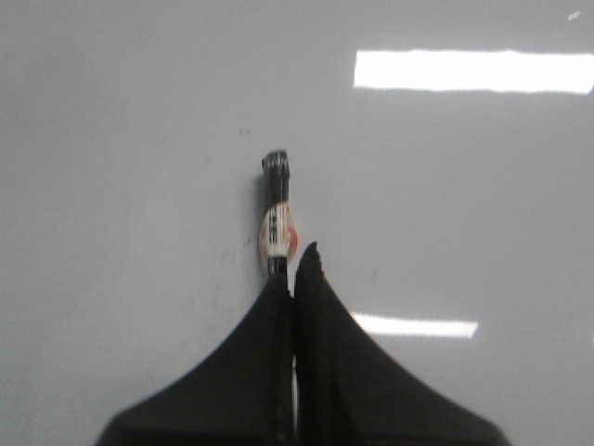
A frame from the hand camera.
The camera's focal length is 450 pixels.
the spot at pixel (515, 233) camera depth (cm): 36.3
the spot at pixel (298, 137) camera depth (cm): 38.5
the spot at pixel (450, 413) camera depth (cm): 6.3
the spot at pixel (513, 286) camera depth (cm): 35.1
the spot at pixel (350, 263) camera depth (cm): 35.4
